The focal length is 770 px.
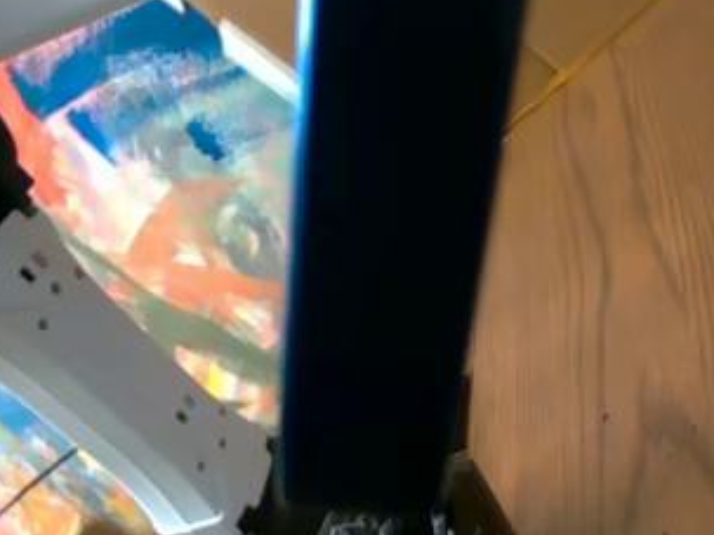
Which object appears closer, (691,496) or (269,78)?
(691,496)

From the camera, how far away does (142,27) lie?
0.940 m

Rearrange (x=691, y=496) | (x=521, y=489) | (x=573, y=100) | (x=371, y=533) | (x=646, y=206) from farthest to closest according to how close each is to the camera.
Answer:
(x=573, y=100)
(x=646, y=206)
(x=521, y=489)
(x=691, y=496)
(x=371, y=533)

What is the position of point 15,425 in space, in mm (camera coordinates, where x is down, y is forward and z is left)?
(305, 1518, 659)

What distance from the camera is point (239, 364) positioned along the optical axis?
1.232m

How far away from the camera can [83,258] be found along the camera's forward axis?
1159mm

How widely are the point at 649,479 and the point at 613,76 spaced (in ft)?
1.544

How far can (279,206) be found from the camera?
3.487 ft

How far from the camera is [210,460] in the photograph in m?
0.410

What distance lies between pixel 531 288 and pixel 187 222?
603mm

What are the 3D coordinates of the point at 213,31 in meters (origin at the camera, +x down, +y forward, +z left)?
(-0.289, 0.934, 0.174)

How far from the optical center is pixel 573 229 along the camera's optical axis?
2.114 ft

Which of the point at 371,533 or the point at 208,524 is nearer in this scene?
the point at 371,533

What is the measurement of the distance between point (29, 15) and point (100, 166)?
0.864 m

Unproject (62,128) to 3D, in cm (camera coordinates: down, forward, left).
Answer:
(-18.8, 103.8, 39.4)

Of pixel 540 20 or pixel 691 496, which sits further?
pixel 540 20

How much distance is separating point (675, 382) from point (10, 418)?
1382 millimetres

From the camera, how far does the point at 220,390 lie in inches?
49.98

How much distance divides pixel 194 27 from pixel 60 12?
2.406 feet

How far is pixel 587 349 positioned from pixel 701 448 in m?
0.141

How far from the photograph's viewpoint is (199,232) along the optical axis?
110.4cm

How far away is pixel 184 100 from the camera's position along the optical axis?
39.04 inches

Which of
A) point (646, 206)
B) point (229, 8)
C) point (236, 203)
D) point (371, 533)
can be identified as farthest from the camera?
point (236, 203)
